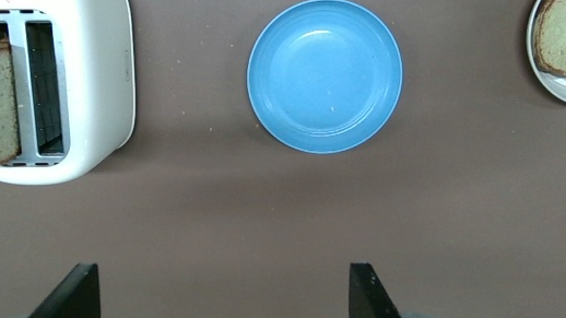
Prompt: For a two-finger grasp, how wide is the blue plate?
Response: 0.200 m

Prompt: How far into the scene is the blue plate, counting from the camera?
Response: 0.553 m

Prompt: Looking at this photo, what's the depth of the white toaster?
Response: 0.415 m

